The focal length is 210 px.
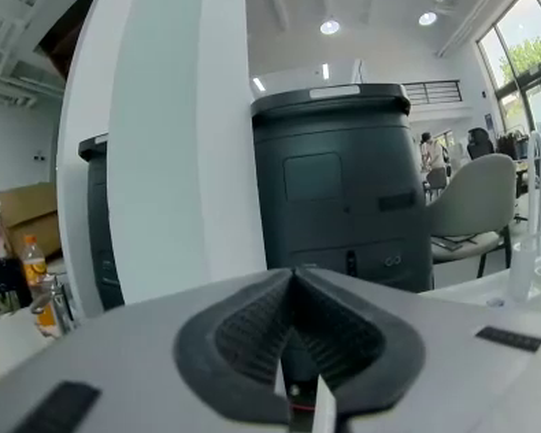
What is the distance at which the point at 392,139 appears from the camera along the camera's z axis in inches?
18.92

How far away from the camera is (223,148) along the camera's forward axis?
331mm

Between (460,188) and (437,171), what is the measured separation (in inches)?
139.69

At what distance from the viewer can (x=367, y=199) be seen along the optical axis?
50.3 cm

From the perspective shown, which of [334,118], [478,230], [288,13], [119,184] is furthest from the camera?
[288,13]

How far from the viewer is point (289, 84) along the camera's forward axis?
194.57 inches

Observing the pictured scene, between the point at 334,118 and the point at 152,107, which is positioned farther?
the point at 334,118

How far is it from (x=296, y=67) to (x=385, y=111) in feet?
18.472

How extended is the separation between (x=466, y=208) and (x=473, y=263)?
27.3cm

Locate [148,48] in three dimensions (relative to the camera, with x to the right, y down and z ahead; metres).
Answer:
(-0.228, -0.282, 0.264)

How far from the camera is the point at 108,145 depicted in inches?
12.23

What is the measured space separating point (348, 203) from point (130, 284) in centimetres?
50.2

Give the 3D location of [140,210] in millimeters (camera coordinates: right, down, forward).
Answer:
(-204, -3, 303)

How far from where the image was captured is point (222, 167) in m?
0.325

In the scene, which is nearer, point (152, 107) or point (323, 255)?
point (152, 107)

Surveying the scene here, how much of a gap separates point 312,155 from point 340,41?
5998 millimetres

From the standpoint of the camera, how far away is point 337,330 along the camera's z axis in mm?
78

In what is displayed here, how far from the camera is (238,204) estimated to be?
0.383 m

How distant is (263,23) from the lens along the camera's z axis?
397.5cm

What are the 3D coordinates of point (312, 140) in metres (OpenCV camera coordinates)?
(0.110, -0.196, 0.503)

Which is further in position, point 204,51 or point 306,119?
point 306,119

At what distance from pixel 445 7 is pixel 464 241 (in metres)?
6.350

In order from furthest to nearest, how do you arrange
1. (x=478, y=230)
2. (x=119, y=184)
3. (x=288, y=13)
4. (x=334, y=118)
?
(x=288, y=13)
(x=478, y=230)
(x=334, y=118)
(x=119, y=184)
